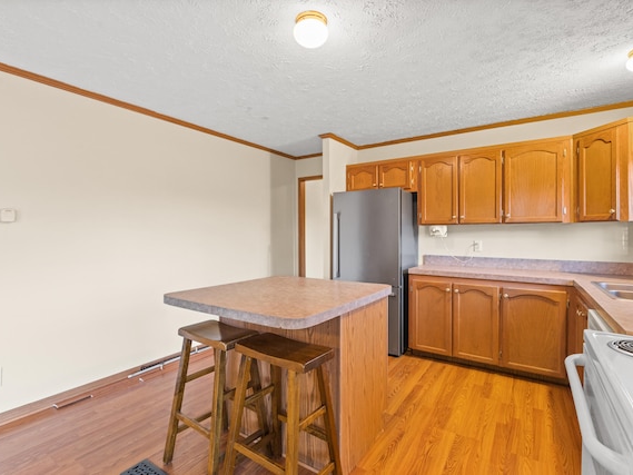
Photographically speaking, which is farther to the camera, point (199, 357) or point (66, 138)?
point (199, 357)

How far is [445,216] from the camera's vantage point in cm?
318

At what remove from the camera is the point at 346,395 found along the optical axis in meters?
1.61

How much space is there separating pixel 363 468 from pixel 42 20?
296 centimetres

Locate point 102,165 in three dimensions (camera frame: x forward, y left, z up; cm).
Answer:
(264, 178, 60)

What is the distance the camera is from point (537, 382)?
2583 mm

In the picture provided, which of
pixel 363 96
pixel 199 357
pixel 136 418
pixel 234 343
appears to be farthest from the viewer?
pixel 199 357

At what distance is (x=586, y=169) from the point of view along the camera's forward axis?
8.34 feet

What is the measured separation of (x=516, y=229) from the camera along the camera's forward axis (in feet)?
10.2

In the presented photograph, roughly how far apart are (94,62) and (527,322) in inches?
149

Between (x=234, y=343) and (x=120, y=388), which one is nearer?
(x=234, y=343)

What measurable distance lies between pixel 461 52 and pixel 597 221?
194cm

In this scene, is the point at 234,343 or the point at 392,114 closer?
the point at 234,343

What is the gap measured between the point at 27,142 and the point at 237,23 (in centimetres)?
177

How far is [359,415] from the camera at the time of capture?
1.72m

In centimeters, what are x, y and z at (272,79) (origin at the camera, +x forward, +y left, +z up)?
(232, 33, 117)

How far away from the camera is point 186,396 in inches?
95.8

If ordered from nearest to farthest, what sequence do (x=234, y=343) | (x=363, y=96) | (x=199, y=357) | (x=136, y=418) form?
(x=234, y=343)
(x=136, y=418)
(x=363, y=96)
(x=199, y=357)

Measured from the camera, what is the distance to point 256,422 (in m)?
1.89

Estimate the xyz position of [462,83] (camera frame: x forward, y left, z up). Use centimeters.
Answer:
(235, -112, 117)

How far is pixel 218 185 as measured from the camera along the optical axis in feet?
11.7

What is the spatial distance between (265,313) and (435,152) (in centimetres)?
297

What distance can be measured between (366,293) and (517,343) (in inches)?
71.2
